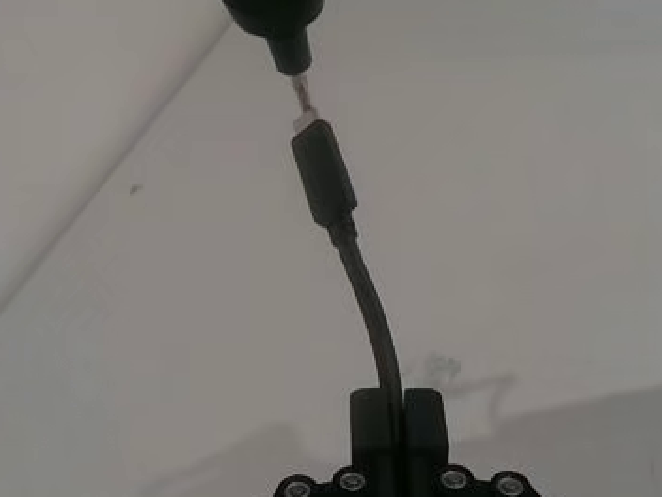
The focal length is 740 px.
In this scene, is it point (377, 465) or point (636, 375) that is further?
point (636, 375)

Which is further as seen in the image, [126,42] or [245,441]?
[126,42]

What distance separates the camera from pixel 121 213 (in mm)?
512

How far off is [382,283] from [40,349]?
20.6 centimetres

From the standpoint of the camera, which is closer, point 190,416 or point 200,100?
point 190,416

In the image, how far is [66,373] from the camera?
41.0 cm

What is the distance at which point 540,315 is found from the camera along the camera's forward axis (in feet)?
1.082

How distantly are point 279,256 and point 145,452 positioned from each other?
0.131m

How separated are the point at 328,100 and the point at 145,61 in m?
0.169

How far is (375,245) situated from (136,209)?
0.628 ft

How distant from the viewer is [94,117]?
0.569 meters

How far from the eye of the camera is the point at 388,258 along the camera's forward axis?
389mm

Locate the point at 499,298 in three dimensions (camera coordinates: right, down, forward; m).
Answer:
(0.079, 0.024, 0.344)

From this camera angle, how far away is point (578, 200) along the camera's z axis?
1.226ft

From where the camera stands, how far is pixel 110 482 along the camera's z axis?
0.345 metres

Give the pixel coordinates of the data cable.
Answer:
(367, 290)

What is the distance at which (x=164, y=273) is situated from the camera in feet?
1.472

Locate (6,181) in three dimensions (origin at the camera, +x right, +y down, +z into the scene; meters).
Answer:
(-0.217, -0.044, 0.511)
